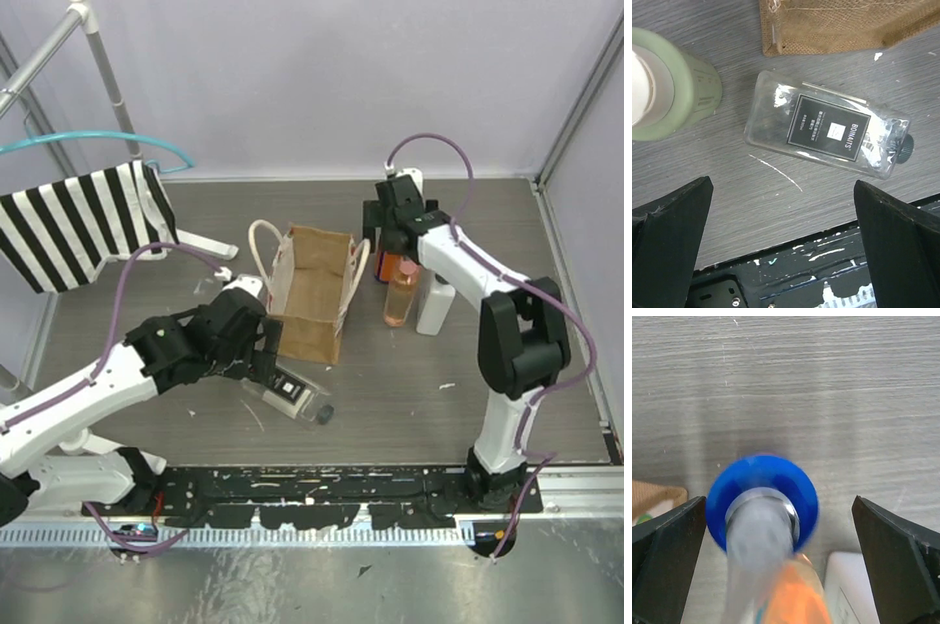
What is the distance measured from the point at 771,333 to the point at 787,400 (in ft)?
0.216

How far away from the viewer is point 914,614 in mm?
81

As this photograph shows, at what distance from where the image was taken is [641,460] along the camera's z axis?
0.242 meters

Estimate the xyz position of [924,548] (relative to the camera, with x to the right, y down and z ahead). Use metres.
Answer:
(0.042, 0.024, 0.075)

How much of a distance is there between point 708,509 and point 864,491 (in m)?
0.172

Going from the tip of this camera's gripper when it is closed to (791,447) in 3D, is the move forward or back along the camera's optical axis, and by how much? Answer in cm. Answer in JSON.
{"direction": "forward", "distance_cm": 10.5}

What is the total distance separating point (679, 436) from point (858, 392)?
18.3 centimetres

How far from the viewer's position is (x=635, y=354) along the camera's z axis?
0.770ft

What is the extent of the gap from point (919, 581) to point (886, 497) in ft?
0.656

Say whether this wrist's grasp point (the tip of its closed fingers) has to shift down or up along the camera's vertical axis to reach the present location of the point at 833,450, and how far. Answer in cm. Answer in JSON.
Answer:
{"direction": "up", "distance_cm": 3.9}

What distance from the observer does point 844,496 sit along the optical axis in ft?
0.860

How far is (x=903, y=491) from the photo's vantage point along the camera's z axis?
267mm

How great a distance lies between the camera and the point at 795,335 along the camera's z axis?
24.7 cm

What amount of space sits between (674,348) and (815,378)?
13.8 cm

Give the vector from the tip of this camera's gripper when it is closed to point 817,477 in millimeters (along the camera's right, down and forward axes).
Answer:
(36, -11, 109)

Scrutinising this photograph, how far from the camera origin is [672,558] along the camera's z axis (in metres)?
0.105

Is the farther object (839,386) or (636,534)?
(839,386)

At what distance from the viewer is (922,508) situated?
0.271 m

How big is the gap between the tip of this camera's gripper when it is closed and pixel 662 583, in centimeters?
7.3

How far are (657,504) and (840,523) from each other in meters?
0.179

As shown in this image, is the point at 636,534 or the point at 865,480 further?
the point at 865,480

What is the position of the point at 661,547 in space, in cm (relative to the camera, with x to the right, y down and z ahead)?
(-4.8, 3.0, 9.5)

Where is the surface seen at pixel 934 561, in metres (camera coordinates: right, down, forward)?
(0.041, 0.026, 0.070)

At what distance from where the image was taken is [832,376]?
25.3cm
